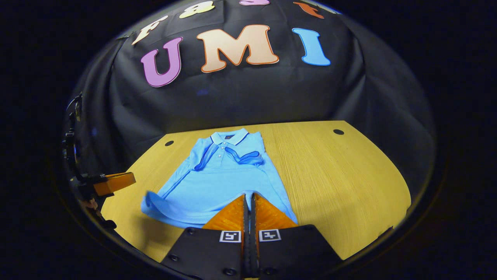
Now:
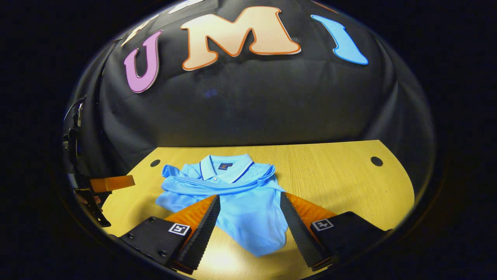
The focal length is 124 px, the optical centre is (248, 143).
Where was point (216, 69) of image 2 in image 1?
[224, 73]
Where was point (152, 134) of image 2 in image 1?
[162, 123]
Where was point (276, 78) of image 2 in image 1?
[262, 79]
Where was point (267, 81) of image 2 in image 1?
[256, 81]
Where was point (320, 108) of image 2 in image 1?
[292, 98]
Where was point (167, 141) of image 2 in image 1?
[176, 128]
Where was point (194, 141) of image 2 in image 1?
[202, 124]
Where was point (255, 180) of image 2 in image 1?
[252, 140]
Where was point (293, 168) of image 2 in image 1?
[275, 134]
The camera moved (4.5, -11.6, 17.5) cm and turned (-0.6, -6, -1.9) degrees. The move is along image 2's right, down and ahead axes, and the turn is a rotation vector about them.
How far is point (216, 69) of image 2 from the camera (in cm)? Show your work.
In image 1: (224, 73)
Lens distortion: too large to triangulate
Estimated depth ≈ 29.0 cm
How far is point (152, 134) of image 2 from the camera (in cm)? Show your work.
In image 1: (162, 123)
Lens distortion: too large to triangulate
Estimated depth ≈ 46.0 cm
